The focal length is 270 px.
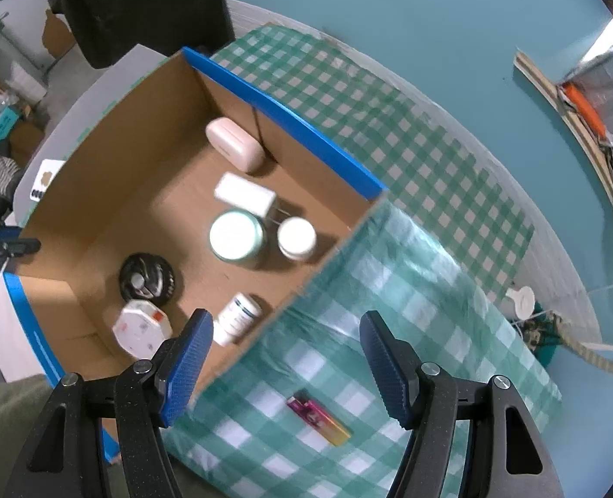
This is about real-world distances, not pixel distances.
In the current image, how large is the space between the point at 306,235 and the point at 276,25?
0.929 m

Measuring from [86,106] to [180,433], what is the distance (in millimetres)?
514

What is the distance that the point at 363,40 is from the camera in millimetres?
596

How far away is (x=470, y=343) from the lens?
0.254m

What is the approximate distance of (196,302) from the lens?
0.251 m

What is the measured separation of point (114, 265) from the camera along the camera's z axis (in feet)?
0.829

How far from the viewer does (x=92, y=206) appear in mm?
221

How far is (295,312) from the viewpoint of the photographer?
0.254 m

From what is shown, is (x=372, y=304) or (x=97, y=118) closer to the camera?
(x=372, y=304)

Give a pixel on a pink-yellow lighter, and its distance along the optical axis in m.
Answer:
[318,415], 0.231 m

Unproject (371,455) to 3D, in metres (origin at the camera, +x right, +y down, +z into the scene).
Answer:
(0.080, 0.235, 0.232)

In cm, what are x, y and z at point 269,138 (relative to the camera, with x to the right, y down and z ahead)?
(-3.4, -10.3, 23.1)

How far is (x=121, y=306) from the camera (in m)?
0.246

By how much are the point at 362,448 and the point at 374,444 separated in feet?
0.047

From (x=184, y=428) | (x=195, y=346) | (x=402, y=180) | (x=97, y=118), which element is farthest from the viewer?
(x=402, y=180)

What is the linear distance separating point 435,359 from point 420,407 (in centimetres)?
23.0

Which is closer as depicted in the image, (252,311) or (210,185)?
(252,311)

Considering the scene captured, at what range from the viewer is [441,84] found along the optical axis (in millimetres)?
550
